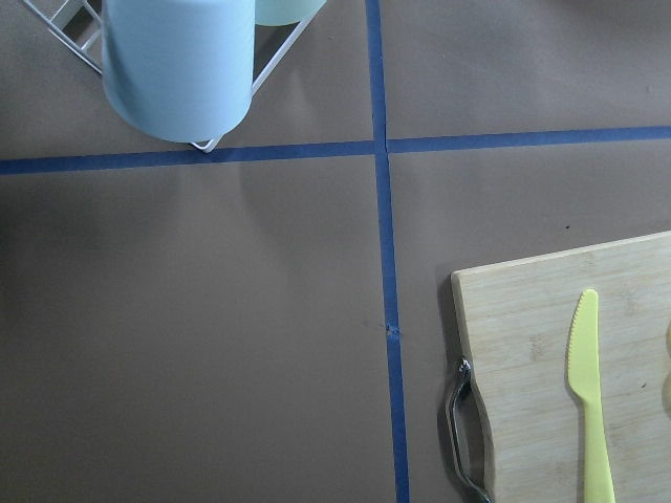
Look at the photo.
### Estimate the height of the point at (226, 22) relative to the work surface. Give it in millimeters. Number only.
144

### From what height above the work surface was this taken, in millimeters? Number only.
349

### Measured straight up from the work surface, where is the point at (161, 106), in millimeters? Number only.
115

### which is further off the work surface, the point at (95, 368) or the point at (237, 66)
point at (237, 66)

